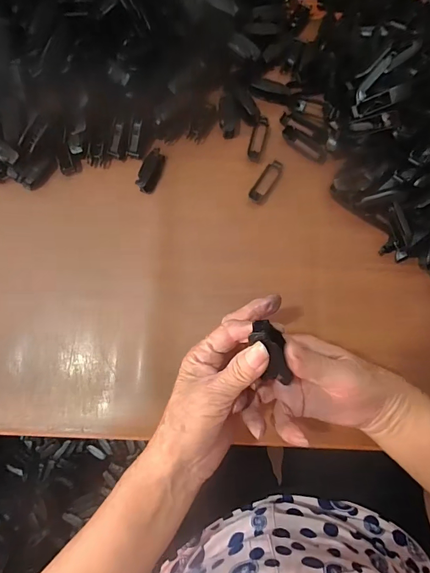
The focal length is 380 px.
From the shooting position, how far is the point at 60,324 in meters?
0.401

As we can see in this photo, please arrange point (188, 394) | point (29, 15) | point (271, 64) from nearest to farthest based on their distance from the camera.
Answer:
1. point (188, 394)
2. point (29, 15)
3. point (271, 64)

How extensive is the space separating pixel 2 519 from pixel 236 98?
3.358ft

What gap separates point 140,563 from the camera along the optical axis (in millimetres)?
288

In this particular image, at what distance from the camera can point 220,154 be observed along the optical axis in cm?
43.9

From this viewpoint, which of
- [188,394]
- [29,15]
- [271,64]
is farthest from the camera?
[271,64]

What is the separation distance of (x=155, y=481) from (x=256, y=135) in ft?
1.209

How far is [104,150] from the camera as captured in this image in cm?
42.6

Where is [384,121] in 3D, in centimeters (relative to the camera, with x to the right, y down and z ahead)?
(17.3, -16.9, 38.9)

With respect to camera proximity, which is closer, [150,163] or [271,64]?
[150,163]

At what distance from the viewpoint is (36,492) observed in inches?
34.94

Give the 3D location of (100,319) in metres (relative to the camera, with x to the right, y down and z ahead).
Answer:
(-0.121, 0.035, 0.400)

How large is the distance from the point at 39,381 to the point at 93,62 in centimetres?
32.9

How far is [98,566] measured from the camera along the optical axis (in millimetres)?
276

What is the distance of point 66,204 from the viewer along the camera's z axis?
43.1 cm

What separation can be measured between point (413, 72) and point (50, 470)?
1009 millimetres

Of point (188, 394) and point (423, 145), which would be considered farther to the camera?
point (423, 145)

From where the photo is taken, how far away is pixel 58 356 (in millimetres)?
393

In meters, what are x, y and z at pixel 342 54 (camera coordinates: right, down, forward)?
(0.152, -0.275, 0.451)

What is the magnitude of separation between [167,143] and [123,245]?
0.129m

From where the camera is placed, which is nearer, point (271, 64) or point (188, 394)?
point (188, 394)

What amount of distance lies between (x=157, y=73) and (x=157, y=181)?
11.7 cm

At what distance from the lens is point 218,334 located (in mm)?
295
